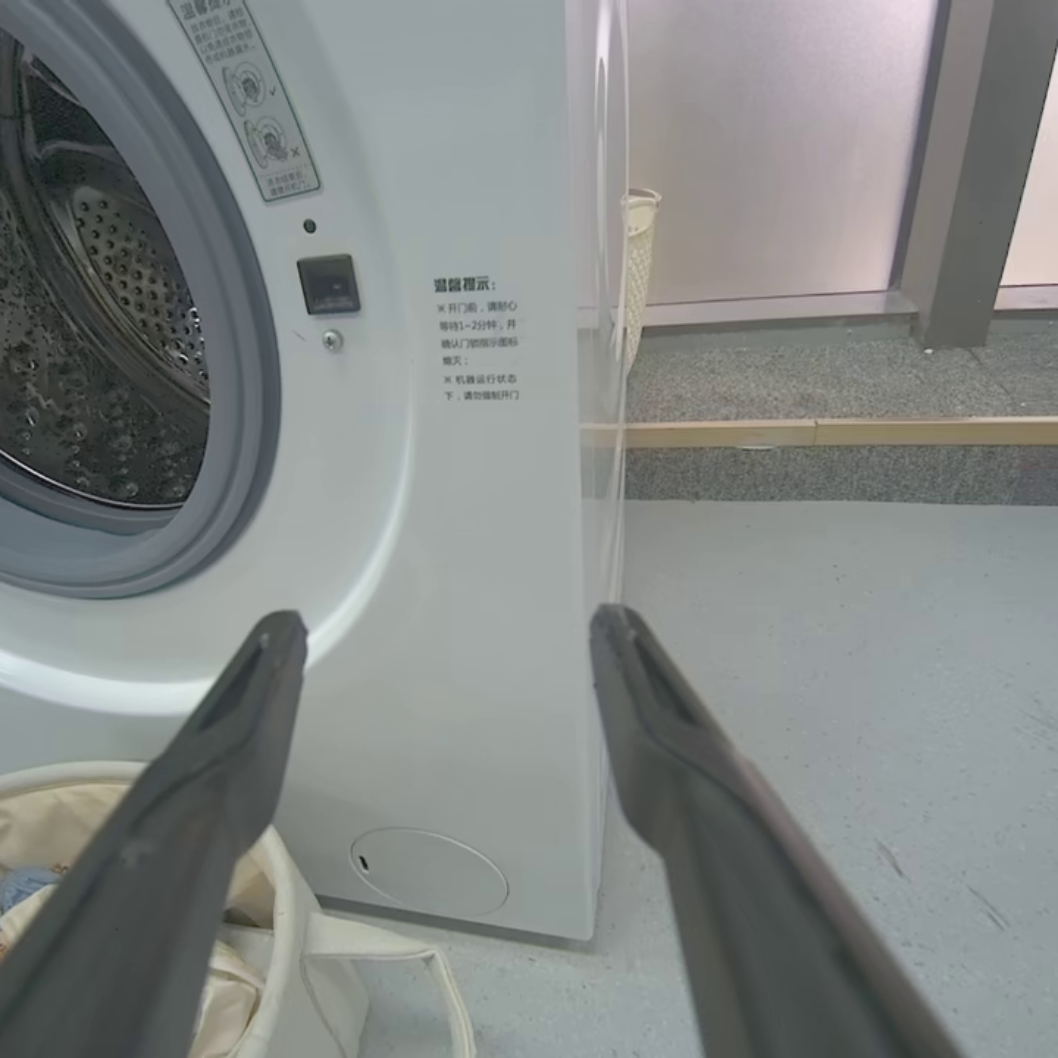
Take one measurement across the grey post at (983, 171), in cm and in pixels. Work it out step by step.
Actual size ≈ 15.8 cm
Opposite edges: (913, 159), (1026, 179)
Size in the image = √((1026 − 913)² + (179 − 159)²) = 115 px
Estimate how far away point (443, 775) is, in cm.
42.3
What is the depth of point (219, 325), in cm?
30.7
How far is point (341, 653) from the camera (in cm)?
38.3
